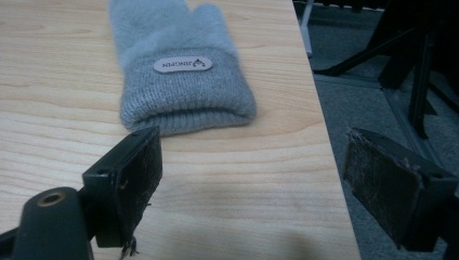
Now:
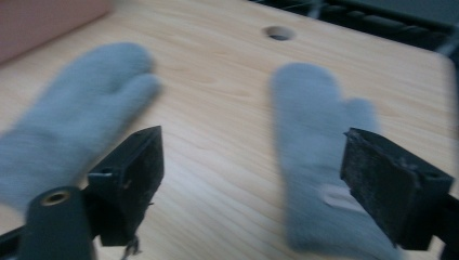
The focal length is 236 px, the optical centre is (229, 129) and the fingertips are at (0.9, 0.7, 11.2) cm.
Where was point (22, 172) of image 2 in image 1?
out of view
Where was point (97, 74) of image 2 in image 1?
out of view
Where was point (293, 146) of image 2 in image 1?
[132, 49]
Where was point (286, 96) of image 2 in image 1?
[120, 7]
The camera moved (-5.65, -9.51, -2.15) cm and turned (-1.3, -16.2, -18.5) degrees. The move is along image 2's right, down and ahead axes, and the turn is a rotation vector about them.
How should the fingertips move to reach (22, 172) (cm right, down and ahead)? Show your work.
In image 1: out of view, so can't triangulate
Estimated depth ≈ 17.6 cm
Right of the camera ≈ -15.6 cm
Down from the camera ≈ 3.2 cm
From the fingertips = (right, down, depth) - fingertips = (-15.6, 3.2, 17.6) - (0.9, 0.7, 11.2) = (-16.5, 2.5, 6.4) cm
Is that point where the fingertips would close? no
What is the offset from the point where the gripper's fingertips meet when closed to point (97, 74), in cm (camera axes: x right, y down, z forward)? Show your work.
In image 1: out of view, so can't triangulate
Estimated depth ≈ 24.8 cm
Right of the camera = (x - centre x) * depth / focal length = (97 - 229) * 24.8 / 236 = -13.9 cm
Down from the camera = (y - centre y) * depth / focal length = (74 - 129) * 24.8 / 236 = -5.8 cm
From the fingertips = (right, down, depth) - fingertips = (-13.9, -5.8, 24.8) - (0.9, 0.7, 11.2) = (-14.8, -6.5, 13.6) cm
Is that point where the fingertips would close? no
